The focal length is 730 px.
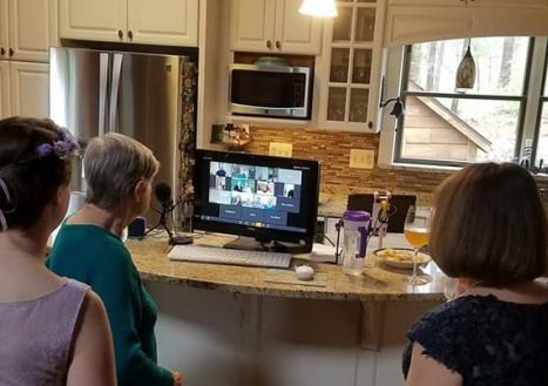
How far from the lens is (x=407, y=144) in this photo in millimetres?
4575

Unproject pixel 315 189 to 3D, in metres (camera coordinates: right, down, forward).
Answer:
(0.14, -0.01, 2.53)

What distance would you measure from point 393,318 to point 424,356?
3.54ft

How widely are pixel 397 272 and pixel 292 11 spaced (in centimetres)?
218

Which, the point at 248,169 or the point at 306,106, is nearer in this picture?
the point at 248,169

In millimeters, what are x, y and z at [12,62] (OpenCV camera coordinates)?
(-1538, -765, 4272)

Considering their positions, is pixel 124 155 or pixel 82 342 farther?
pixel 124 155

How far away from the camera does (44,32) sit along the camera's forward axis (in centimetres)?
423

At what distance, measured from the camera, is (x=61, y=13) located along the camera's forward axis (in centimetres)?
420

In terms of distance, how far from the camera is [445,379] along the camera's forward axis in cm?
129

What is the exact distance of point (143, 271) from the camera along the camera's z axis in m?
2.28

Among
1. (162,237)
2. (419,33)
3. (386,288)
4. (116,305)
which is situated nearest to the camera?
(116,305)

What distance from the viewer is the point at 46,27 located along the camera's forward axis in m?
4.22

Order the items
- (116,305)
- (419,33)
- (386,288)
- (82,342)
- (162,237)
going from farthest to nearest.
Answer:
(419,33) > (162,237) > (386,288) > (116,305) > (82,342)

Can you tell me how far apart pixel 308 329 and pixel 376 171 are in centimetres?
220

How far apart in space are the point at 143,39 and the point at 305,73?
0.94 m

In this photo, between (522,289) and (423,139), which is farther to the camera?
(423,139)

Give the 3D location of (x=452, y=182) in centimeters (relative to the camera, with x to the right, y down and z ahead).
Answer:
(34, -2, 139)

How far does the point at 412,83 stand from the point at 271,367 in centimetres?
257

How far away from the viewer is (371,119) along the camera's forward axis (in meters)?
4.18

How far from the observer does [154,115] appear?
13.0 feet

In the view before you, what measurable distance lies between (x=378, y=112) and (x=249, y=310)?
6.74 ft

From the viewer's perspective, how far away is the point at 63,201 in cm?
129
